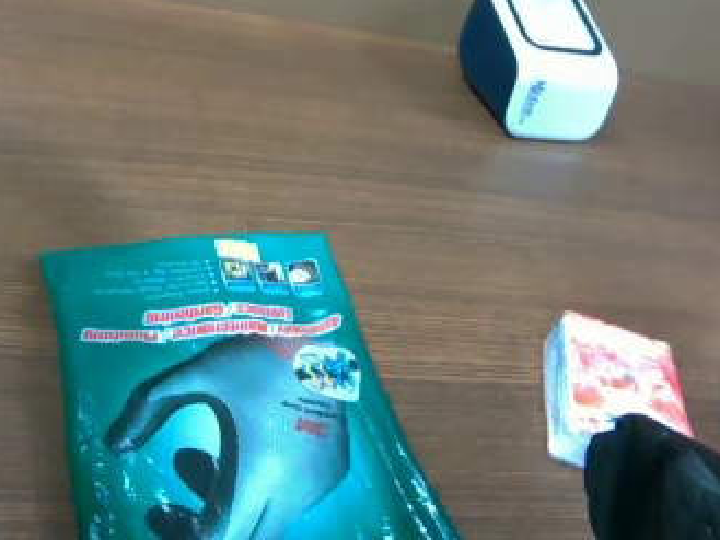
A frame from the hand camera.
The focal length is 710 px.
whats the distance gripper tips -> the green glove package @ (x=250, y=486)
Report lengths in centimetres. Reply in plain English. Straight-line range from the fingertips to the green glove package @ (x=250, y=486): 16.3 centimetres.
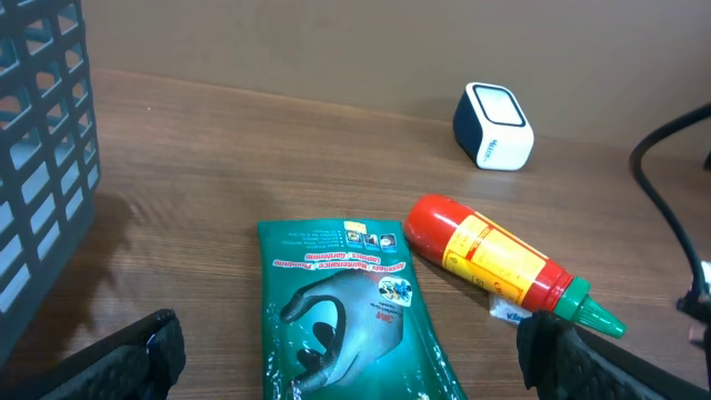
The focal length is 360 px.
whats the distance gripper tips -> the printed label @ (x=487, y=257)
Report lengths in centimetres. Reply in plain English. Straight-line range from the fingertips to the printed label @ (x=487, y=257): 22.9 centimetres.
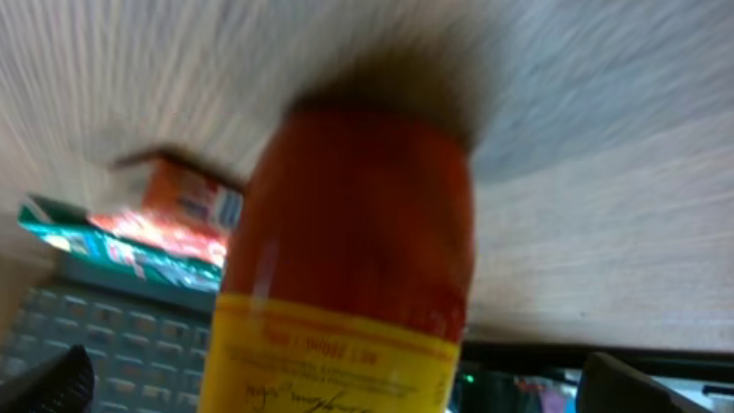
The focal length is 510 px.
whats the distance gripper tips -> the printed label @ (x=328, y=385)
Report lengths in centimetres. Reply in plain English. Straight-line range from the fingertips to the printed label @ (x=328, y=385): 0.4 centimetres.
